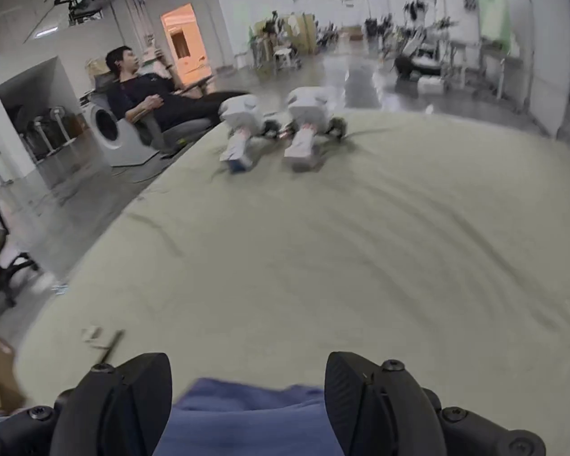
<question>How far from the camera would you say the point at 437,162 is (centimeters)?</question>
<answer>approx. 60.4 centimeters</answer>
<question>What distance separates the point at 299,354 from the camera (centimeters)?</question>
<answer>approx. 30.6 centimeters</answer>
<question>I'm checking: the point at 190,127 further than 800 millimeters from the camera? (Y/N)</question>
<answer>Y</answer>
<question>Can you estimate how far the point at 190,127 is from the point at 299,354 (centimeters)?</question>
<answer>approx. 135.5 centimeters</answer>
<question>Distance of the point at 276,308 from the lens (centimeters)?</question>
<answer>approx. 36.9 centimeters</answer>
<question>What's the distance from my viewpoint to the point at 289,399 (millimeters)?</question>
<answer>approx. 262 millimeters</answer>
